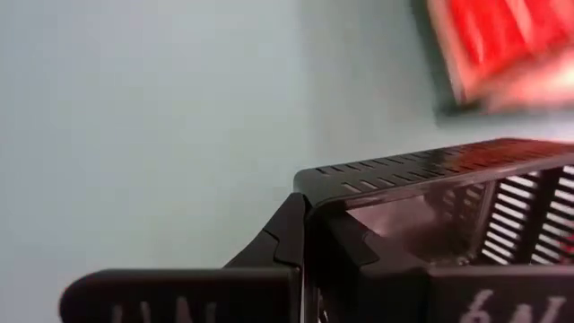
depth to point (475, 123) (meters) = 0.316
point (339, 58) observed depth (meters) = 0.305
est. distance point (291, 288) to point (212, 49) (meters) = 0.284
